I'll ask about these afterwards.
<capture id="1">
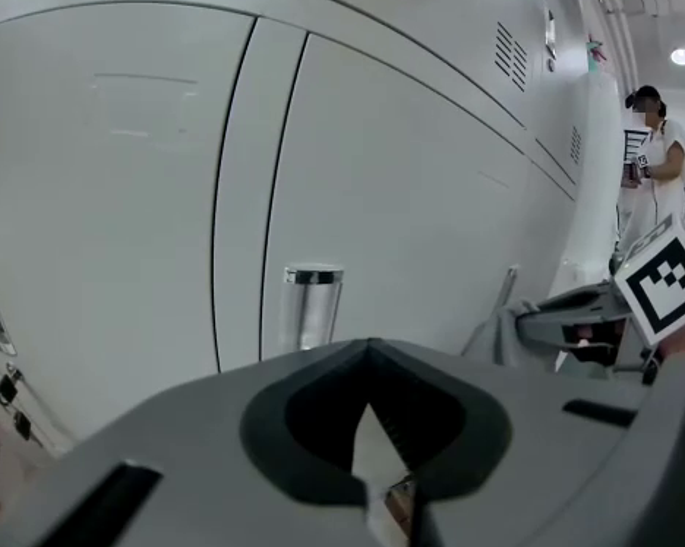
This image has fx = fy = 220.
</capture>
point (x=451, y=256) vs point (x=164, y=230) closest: Point (x=164, y=230).
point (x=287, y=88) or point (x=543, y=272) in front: Point (x=287, y=88).
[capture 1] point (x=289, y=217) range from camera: 12.8 centimetres.
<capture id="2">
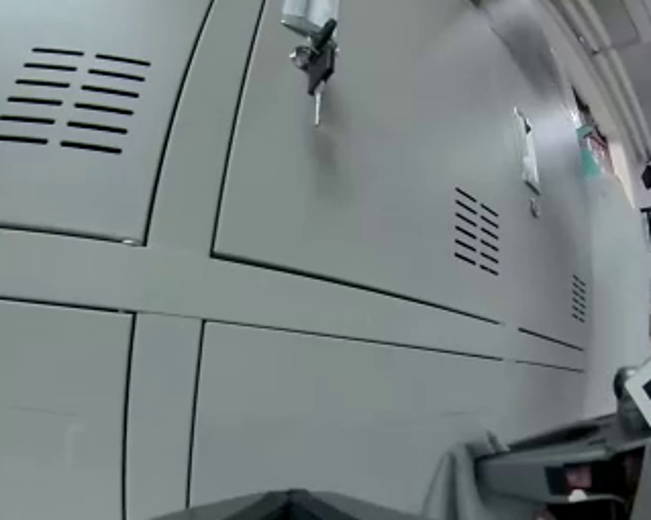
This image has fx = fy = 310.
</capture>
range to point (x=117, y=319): 11.2 centimetres.
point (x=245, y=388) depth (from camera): 13.5 centimetres.
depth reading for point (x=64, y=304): 10.2 centimetres.
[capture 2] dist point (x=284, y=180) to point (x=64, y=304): 12.4 centimetres.
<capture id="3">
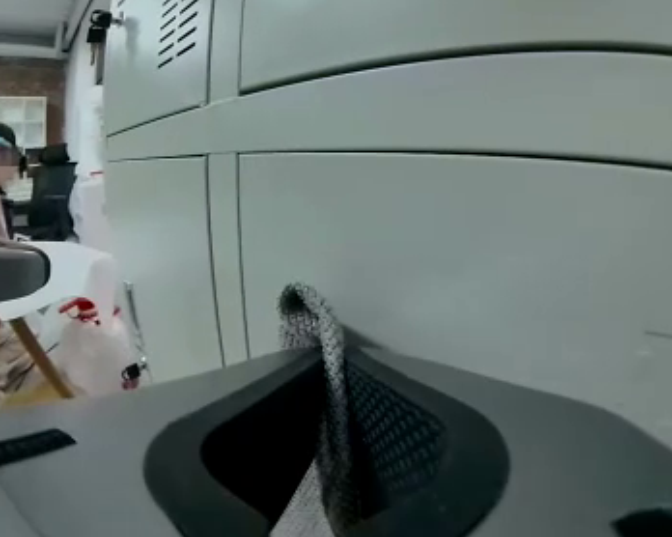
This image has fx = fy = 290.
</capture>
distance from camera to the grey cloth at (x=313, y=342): 12.5 centimetres.
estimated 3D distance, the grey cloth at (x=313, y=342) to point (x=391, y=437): 5.3 centimetres.
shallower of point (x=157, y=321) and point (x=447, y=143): Point (x=447, y=143).
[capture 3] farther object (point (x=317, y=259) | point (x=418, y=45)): Point (x=317, y=259).
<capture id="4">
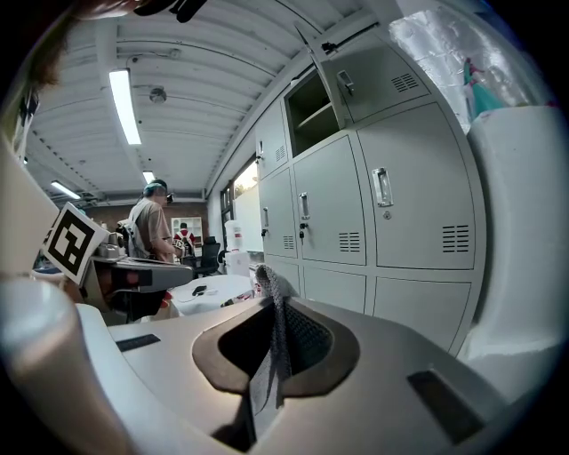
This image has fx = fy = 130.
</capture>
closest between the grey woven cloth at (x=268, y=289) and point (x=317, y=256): The grey woven cloth at (x=268, y=289).
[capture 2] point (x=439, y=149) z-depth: 25.2 centimetres.
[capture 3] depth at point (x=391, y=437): 8.2 centimetres.
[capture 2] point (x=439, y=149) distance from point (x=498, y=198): 9.0 centimetres.
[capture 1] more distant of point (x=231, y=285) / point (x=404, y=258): Point (x=404, y=258).
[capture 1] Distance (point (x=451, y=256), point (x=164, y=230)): 22.5 centimetres.
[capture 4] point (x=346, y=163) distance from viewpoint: 39.4 centimetres.
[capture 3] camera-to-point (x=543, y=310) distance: 8.2 centimetres.
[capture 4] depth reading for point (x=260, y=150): 80.3 centimetres.
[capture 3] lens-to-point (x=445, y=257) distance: 9.6 centimetres.
